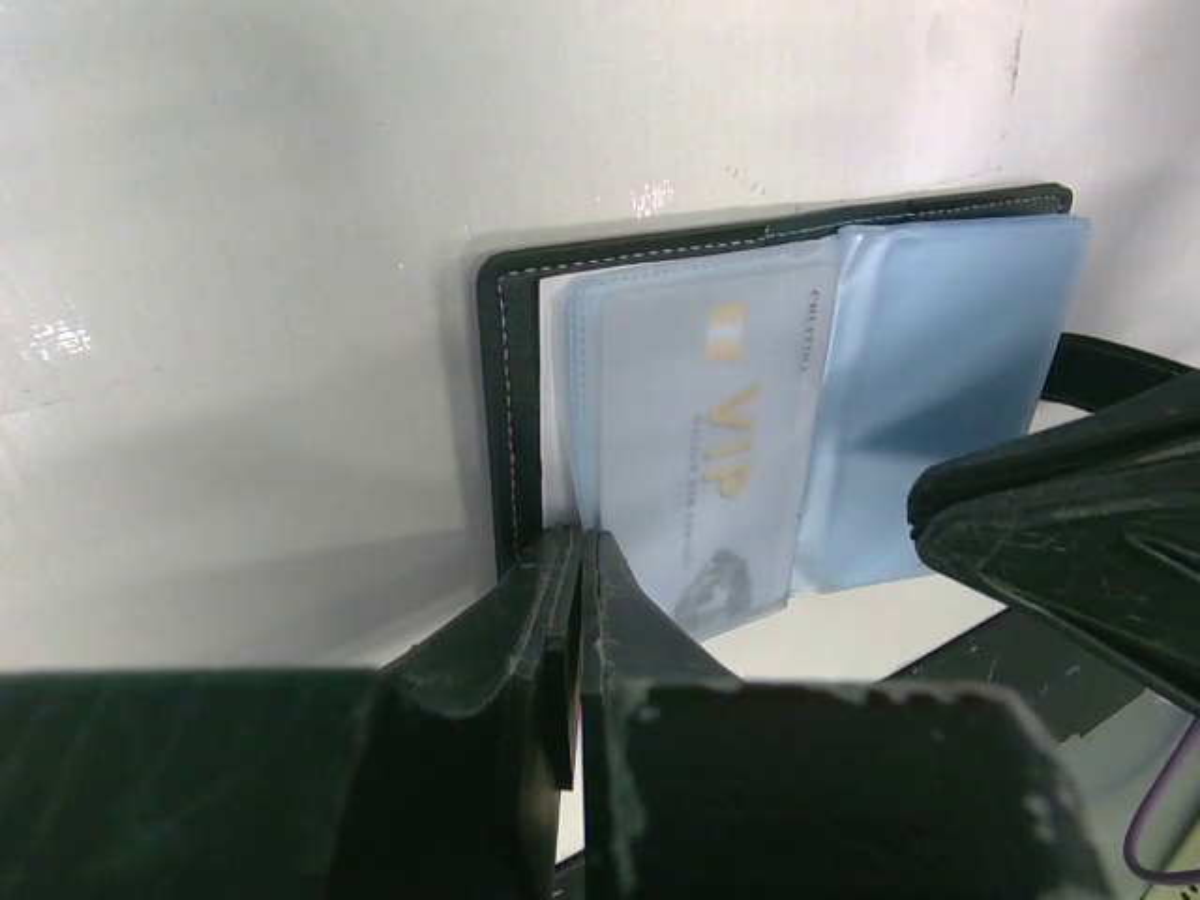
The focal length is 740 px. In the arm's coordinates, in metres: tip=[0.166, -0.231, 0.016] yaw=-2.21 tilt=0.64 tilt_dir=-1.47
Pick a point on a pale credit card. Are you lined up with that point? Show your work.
Pale credit card: pixel (705, 347)
Spot straight below the gripper: (563, 512)
Gap right in the image ≈ 0.027 m
Gap up in the image ≈ 0.036 m
Image right, in the arm's axes = (cos(yaw), sin(yaw)) = (cos(-2.21), sin(-2.21)) = (-0.597, -0.803)
Image up, in the arm's axes = (-sin(yaw), cos(yaw)) = (0.803, -0.597)
Move = gap right × image right + gap up × image up = 0.027 × (-0.597, -0.803) + 0.036 × (0.803, -0.597) = (0.013, -0.043) m
Target = tip + move = (0.166, -0.231) + (0.013, -0.043) = (0.179, -0.274) m
Distance to move = √(0.013² + (-0.043)²) = 0.045 m
Lined up (within 0.02 m)? 0.045 ≥ 0.02, so no
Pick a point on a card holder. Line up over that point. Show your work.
Card holder: pixel (510, 276)
Spot straight below the gripper: (563, 512)
Gap right in the image ≈ -0.011 m
Gap up in the image ≈ 0.054 m
Image right, in the arm's axes = (cos(yaw), sin(yaw)) = (cos(-2.21), sin(-2.21)) = (-0.597, -0.803)
Image up, in the arm's axes = (-sin(yaw), cos(yaw)) = (0.803, -0.597)
Move = gap right × image right + gap up × image up = -0.011 × (-0.597, -0.803) + 0.054 × (0.803, -0.597) = (0.050, -0.023) m
Target = tip + move = (0.166, -0.231) + (0.050, -0.023) = (0.216, -0.254) m
Distance to move = √(0.050² + (-0.023)²) = 0.055 m
Lined up to begin with (within 0.02 m)? 0.055 ≥ 0.02, so no
